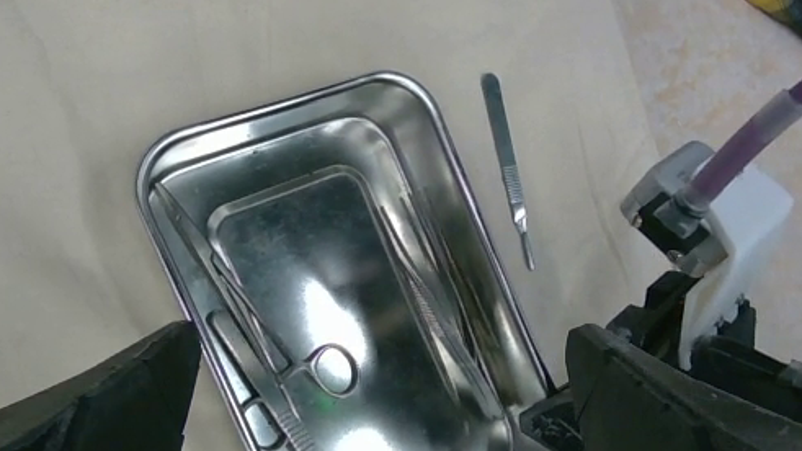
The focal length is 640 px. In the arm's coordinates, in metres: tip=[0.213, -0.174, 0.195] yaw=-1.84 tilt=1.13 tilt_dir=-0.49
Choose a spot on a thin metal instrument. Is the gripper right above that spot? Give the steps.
Thin metal instrument: pixel (489, 82)
Going straight down, the gripper lands at: (234, 369)
Offset right in the picture ≈ 0.151 m
Offset up in the picture ≈ 0.180 m
Picture right, in the arm's axes = (cos(yaw), sin(yaw)) = (cos(-1.84), sin(-1.84)) = (-0.266, -0.964)
Picture up, in the arm's axes = (-sin(yaw), cos(yaw)) = (0.964, -0.266)
Move = offset right × picture right + offset up × picture up = 0.151 × (-0.266, -0.964) + 0.180 × (0.964, -0.266) = (0.133, -0.193) m
Target = tip + move = (0.213, -0.174) + (0.133, -0.193) = (0.346, -0.367) m
Length of the move = √(0.133² + (-0.193)²) = 0.234 m
Lined up (within 0.02 m)? 0.234 ≥ 0.02, so no
